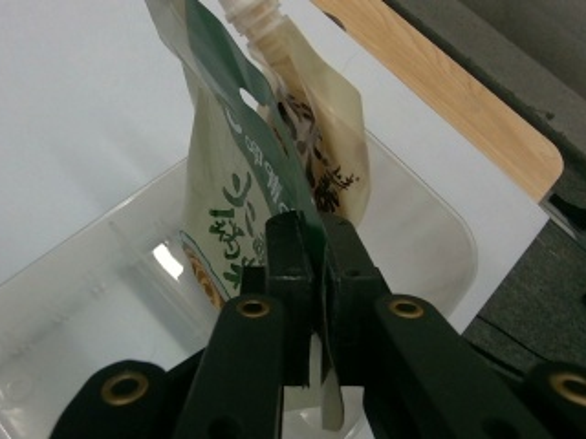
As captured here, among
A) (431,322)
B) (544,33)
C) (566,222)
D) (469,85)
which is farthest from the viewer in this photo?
(544,33)

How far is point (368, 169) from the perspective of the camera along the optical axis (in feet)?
0.389

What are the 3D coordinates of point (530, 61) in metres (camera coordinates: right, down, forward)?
(0.782, -0.525, 1.353)

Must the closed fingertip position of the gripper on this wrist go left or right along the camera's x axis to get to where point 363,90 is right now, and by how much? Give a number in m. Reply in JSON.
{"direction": "right", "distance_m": 0.056}

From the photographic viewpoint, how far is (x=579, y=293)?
1.066 m

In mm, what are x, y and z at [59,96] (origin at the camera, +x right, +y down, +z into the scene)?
(-165, -87, 270)

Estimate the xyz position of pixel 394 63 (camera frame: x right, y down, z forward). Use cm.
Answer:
(9.5, -14.7, 37.9)

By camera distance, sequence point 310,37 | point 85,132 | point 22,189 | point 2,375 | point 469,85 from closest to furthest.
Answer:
point 2,375 → point 22,189 → point 85,132 → point 310,37 → point 469,85

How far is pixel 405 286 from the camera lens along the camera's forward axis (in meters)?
0.261

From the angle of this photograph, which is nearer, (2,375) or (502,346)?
(2,375)

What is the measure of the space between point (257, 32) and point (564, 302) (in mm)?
1204

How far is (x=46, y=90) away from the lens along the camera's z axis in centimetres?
27.0

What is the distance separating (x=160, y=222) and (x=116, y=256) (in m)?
0.032

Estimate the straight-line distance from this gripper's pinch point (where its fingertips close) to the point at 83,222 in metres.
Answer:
0.186

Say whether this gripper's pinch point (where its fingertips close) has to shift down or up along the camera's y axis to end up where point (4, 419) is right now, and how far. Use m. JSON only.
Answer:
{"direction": "down", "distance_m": 0.096}

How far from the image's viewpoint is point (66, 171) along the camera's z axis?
25.1 centimetres

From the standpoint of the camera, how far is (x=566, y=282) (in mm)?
1071

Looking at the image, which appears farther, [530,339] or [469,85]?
[530,339]

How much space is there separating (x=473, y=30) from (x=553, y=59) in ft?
0.958

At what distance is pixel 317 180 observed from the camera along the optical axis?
11.6cm

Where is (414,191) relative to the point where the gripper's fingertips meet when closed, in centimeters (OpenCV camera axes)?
(5.9, -2.1, 9.1)

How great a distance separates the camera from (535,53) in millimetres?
1372

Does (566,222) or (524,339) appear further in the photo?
(566,222)

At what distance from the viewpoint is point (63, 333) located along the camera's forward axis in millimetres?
214

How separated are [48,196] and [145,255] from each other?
74mm

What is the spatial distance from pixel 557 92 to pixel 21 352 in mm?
1572

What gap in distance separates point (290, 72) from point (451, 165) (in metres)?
0.255
